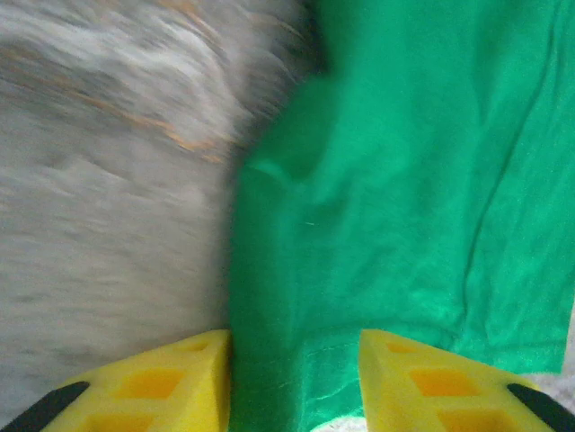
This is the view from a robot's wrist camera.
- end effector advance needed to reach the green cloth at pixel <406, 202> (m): 0.032
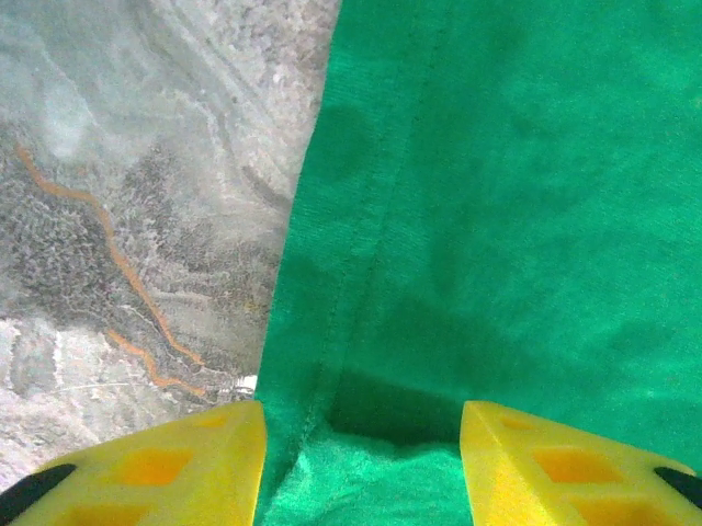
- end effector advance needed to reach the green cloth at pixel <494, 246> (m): 0.015
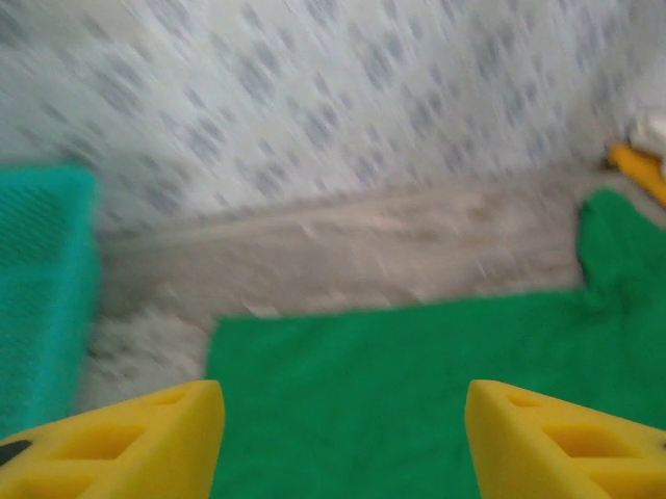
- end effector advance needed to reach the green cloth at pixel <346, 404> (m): 0.184
